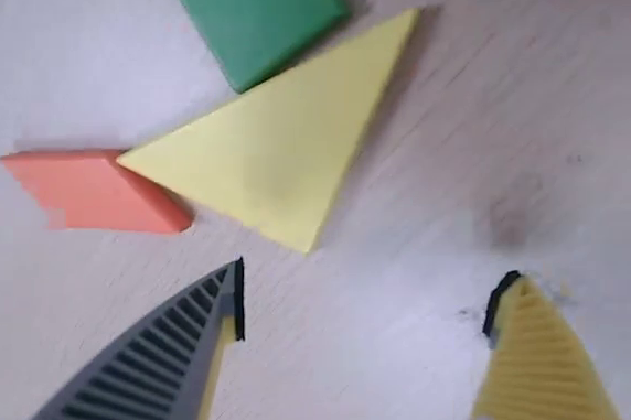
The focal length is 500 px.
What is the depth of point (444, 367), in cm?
14.6
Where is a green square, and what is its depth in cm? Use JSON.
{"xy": [259, 1], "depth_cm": 12.7}
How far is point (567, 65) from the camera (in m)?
0.11
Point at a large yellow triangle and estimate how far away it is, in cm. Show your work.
Position in the image: (267, 159)
Edge pixels: (266, 82), (329, 206)
Size in pixels = sqrt((329 - 266)^2 + (206 - 82)^2) = 139 px
Physical size: about 3.8 cm
Distance = focal length * physical size / size in pixels = 500 * 3.8 / 139 = 13.7 cm
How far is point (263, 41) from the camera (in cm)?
12.9
